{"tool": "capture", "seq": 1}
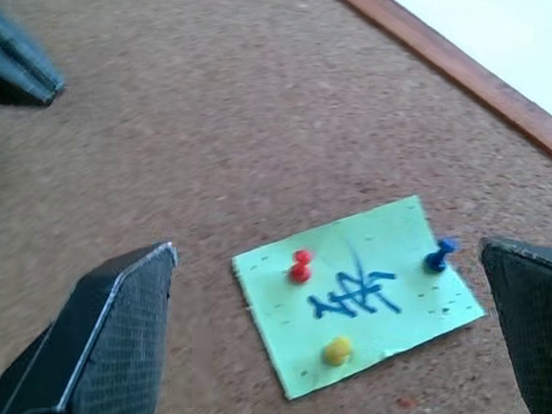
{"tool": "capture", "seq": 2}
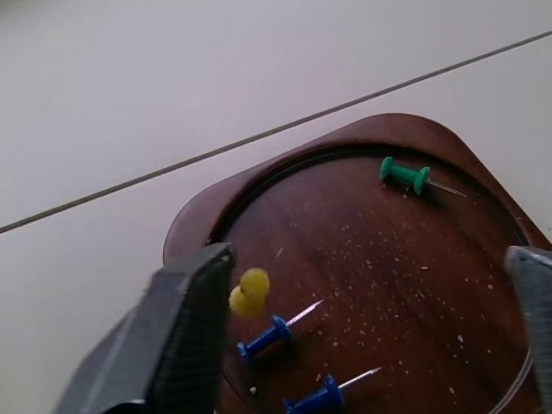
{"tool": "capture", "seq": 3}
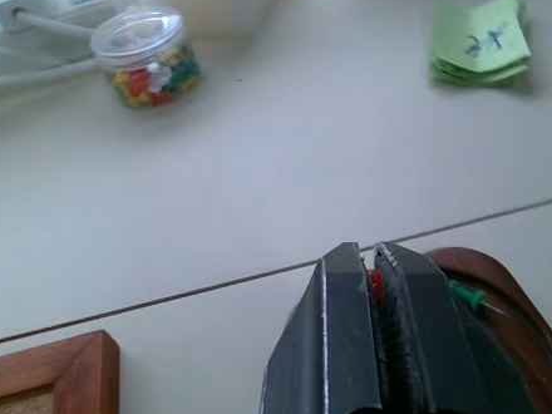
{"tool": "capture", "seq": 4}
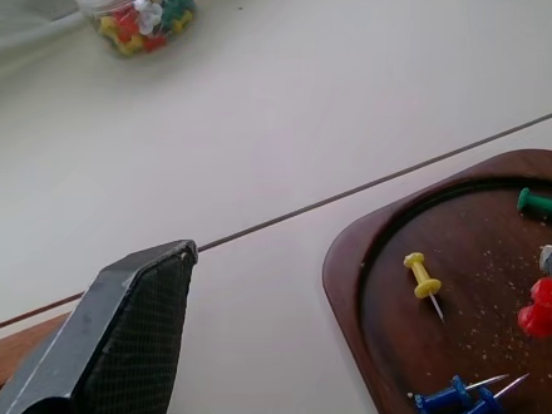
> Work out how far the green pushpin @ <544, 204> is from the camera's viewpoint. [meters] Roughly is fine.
The green pushpin @ <544, 204> lies at roughly 0.18 metres from the camera.
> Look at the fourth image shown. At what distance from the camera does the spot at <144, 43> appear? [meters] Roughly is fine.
From the lens, the spot at <144, 43> is about 0.32 metres away.
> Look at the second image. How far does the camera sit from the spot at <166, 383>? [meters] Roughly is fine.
From where the picture was taken, the spot at <166, 383> is about 0.05 metres away.
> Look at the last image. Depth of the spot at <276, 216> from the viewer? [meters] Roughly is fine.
The distance between the lens and the spot at <276, 216> is 0.21 metres.
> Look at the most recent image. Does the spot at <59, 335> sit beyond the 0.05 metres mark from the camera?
Yes.
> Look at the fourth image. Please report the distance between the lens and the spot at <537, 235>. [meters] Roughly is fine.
The z-distance from the camera to the spot at <537, 235> is 0.17 metres.
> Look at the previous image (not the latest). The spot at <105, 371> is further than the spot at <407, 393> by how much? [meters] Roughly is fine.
The offset in depth of the spot at <105, 371> relative to the spot at <407, 393> is 0.11 metres.
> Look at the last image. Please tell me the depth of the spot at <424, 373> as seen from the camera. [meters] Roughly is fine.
The spot at <424, 373> sits 0.15 metres from the camera.
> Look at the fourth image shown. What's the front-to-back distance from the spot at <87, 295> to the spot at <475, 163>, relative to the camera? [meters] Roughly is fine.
With the spot at <87, 295> set to zero depth, the spot at <475, 163> sits at 0.13 metres.
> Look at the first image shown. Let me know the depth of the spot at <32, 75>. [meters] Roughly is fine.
The spot at <32, 75> has a depth from the camera of 0.18 metres.
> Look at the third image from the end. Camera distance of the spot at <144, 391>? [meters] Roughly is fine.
Seen from the camera, the spot at <144, 391> lies at a depth of 0.05 metres.
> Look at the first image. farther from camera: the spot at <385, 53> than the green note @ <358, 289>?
Yes.
